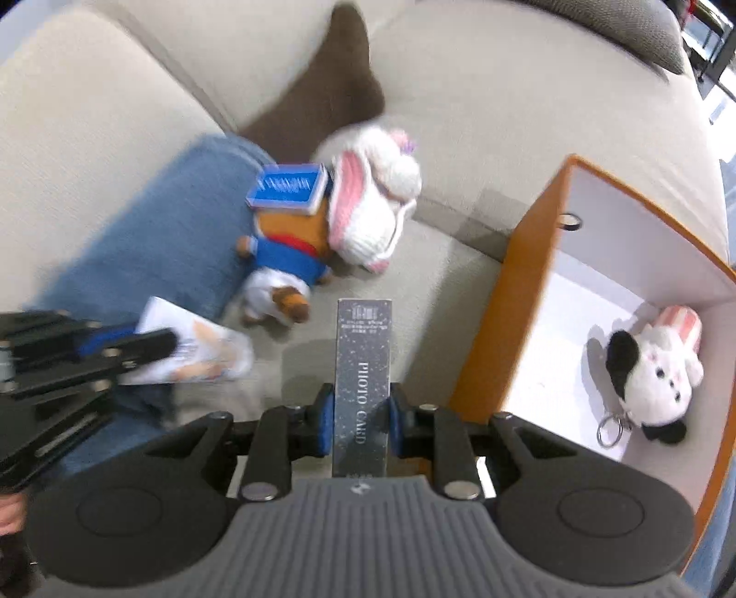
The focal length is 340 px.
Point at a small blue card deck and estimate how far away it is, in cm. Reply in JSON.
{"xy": [284, 187], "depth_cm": 28.0}
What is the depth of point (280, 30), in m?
0.300
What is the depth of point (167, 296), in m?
0.241
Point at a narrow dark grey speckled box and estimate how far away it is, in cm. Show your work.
Location: (364, 320)
Edge pixels: (335, 387), (388, 389)
Size in pixels = sqrt((388 - 335)**2 + (389 - 387)**2) = 53 px
Physical size ~ 2.0 cm
Depth = focal length * physical size / size in pixels = 340 * 2.0 / 53 = 12.8 cm
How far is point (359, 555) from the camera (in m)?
0.040
